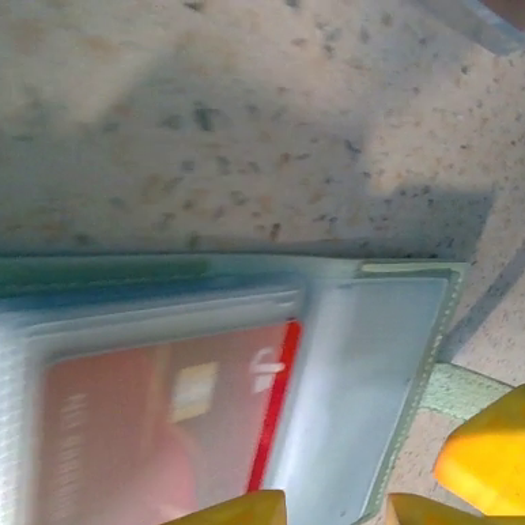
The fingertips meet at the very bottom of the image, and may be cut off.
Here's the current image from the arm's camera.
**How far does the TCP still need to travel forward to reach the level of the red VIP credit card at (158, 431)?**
~0.007 meters

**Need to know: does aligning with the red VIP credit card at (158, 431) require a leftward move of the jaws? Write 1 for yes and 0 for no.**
1

